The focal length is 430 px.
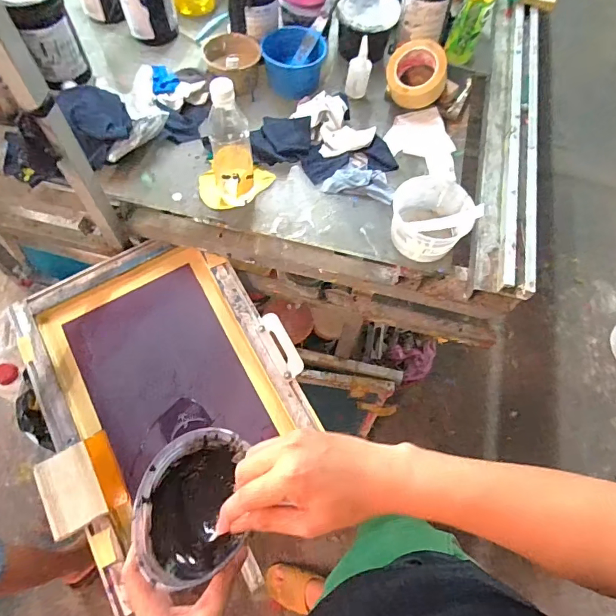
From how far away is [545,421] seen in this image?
1422 mm

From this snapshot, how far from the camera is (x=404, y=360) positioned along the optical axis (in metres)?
1.196

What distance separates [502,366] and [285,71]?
3.804 feet

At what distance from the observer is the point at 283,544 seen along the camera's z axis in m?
1.248

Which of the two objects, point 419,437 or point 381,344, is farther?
point 419,437

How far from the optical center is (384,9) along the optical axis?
864 millimetres

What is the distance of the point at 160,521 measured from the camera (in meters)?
0.437

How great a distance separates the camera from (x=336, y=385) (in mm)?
1074

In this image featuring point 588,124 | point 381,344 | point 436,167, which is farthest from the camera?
point 588,124

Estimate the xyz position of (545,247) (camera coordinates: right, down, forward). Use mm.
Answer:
(947, -242, 1709)

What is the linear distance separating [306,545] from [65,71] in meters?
1.301

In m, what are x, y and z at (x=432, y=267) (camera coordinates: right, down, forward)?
(0.205, -0.067, 0.706)

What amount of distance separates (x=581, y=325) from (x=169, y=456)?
1603 mm

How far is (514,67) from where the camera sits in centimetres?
91.6

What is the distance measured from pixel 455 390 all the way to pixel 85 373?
1.107 metres

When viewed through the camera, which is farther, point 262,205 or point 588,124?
point 588,124

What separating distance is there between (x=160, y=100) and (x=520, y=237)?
710 millimetres

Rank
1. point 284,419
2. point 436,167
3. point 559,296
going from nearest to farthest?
point 284,419, point 436,167, point 559,296

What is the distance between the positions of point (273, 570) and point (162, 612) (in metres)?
0.962

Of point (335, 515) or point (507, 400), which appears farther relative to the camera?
point (507, 400)

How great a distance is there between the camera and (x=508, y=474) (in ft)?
1.126

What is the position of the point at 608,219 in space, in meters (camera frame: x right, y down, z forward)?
(1.302, -0.381, 1.855)

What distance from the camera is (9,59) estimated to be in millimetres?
489
